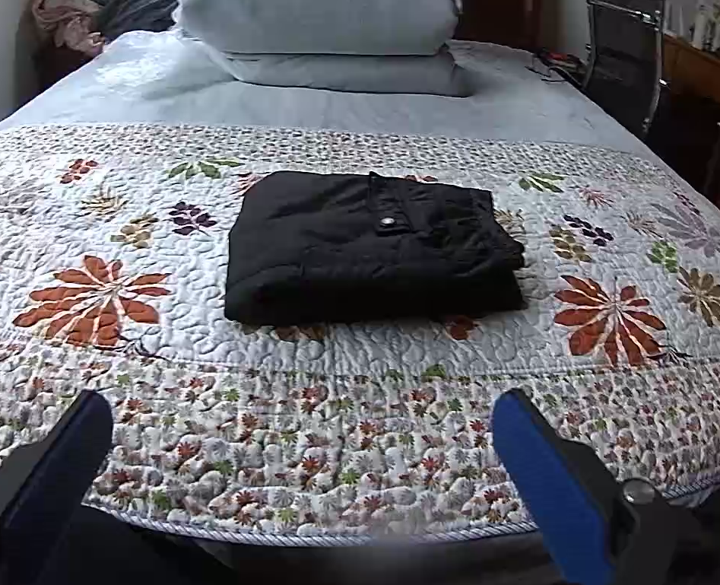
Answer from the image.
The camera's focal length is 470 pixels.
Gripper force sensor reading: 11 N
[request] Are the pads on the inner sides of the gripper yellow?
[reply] No, the pads on the gripper are blue.
[request] From the camera's point of view, is the point at (x=635, y=284) more than 40 centimetres away? Return a boolean.
[reply] true
[request] Is the black chair near (x=623, y=48) nearer the camera than the floral quilt near (x=118, y=254) is? Return a boolean.
[reply] false
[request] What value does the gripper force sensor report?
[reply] The gripper force sensor reports 11 N.
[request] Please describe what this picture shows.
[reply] The picture shows a folded black garment resting on a floral quilt spread across a bed, with grey bedding stacked behind it and two gripper fingers in the foreground.
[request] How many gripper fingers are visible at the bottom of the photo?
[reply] Two gripper fingers are visible.
